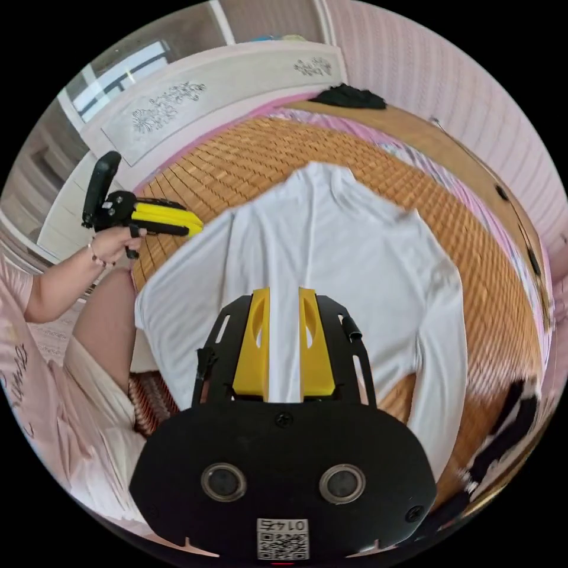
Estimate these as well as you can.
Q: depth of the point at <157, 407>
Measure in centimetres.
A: 28 cm
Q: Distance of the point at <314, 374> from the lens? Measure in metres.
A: 0.06 m
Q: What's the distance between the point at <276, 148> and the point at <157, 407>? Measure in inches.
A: 32 in
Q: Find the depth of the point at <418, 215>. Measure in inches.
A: 11 in
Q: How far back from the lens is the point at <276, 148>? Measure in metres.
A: 0.42 m
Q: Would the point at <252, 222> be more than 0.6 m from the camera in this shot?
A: no
